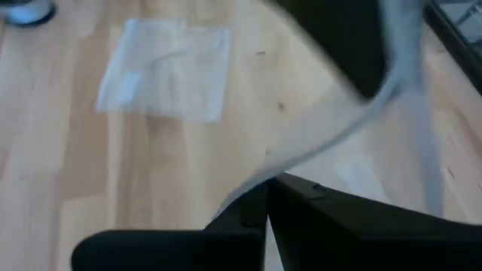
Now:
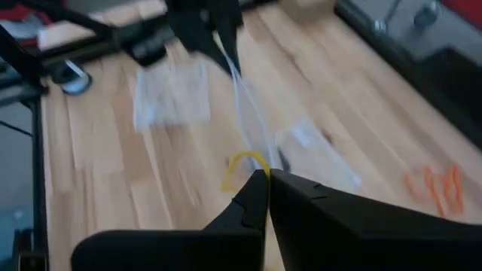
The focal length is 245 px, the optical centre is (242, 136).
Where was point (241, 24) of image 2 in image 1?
out of view
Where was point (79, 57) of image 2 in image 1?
out of view
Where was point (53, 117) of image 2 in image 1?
out of view
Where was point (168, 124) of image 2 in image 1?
[153, 113]
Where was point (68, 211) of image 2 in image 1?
out of view
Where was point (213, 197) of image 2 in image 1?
hidden
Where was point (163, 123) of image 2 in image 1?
[145, 109]
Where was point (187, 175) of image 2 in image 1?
[163, 206]
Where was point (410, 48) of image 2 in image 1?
hidden
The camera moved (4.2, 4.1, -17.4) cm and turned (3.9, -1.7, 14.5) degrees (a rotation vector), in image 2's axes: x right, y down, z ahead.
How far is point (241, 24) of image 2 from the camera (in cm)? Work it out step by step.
Match in image 1: out of view, so can't triangulate
Depth: about 27.2 cm
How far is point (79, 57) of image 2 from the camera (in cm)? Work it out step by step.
Match in image 1: out of view, so can't triangulate
Depth: about 56.7 cm
